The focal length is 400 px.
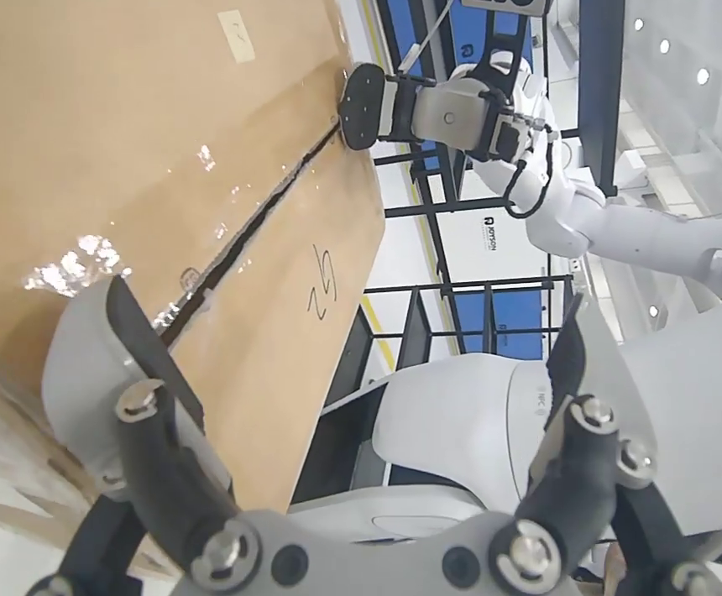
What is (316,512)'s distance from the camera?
0.631 metres

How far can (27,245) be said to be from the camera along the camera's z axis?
0.087 metres

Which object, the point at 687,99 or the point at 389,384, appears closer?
the point at 389,384

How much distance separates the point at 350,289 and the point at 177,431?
221 mm

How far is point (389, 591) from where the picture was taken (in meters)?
0.055

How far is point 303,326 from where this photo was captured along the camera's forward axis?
220 millimetres

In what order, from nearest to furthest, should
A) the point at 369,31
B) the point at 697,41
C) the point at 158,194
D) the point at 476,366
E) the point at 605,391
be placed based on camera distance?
the point at 605,391
the point at 158,194
the point at 476,366
the point at 369,31
the point at 697,41

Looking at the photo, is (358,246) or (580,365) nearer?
(580,365)

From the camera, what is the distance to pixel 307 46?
0.791 ft

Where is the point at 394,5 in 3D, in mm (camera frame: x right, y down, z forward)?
(211, -1891, 2472)

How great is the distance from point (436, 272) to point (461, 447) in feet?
10.442

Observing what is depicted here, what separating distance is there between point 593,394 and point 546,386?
0.429 metres

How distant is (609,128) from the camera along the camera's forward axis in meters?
0.749

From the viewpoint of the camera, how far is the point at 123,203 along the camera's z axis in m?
0.111

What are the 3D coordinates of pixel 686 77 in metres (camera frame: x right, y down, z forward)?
(4.068, -2.752, 4.533)

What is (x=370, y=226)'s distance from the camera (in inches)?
13.65

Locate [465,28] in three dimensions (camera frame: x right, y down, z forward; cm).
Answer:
(66.5, -172.3, 243.0)

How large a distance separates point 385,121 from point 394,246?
2.498m

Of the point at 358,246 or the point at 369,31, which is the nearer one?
the point at 358,246

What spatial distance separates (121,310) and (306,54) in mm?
215

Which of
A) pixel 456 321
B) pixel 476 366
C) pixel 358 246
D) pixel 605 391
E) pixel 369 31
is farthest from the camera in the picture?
pixel 456 321

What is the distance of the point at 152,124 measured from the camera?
12.0cm

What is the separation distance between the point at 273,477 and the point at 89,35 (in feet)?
0.564
